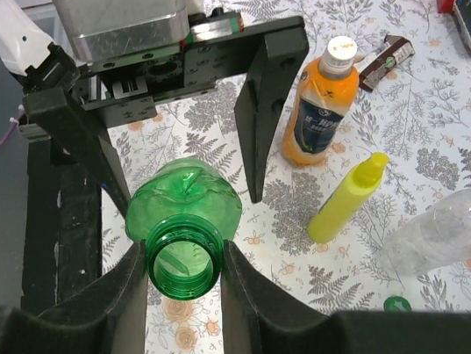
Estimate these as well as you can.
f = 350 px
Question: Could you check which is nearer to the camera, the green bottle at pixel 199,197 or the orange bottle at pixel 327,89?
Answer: The green bottle.

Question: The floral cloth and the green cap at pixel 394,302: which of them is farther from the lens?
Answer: The floral cloth.

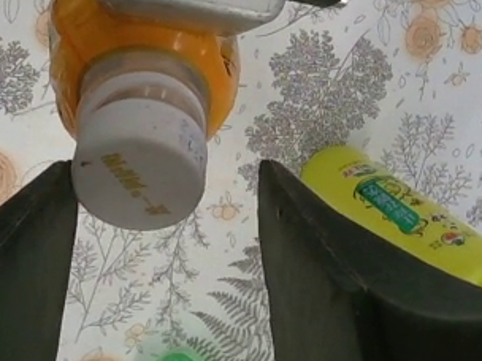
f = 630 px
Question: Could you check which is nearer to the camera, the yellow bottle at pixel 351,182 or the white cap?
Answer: The white cap.

